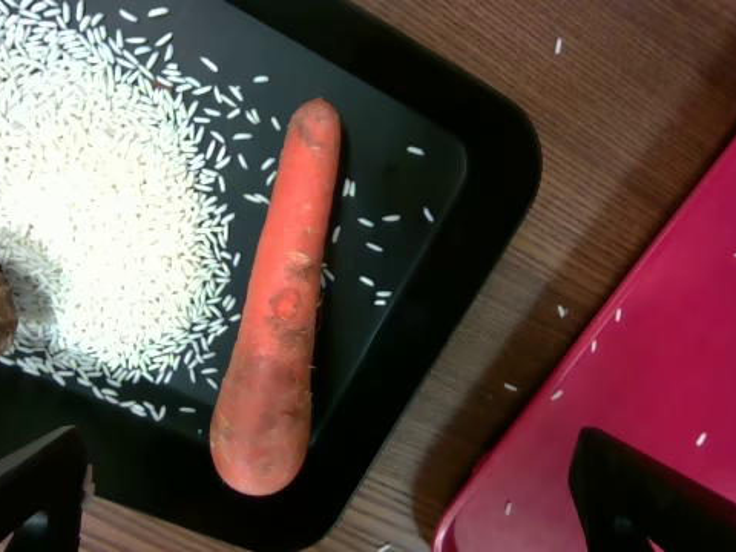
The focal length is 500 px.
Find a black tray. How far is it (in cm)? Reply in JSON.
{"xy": [457, 138], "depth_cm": 19.3}
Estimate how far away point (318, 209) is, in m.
0.18
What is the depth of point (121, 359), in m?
0.21
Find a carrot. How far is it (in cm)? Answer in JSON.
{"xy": [287, 292], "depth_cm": 18.1}
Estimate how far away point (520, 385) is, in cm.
22.8
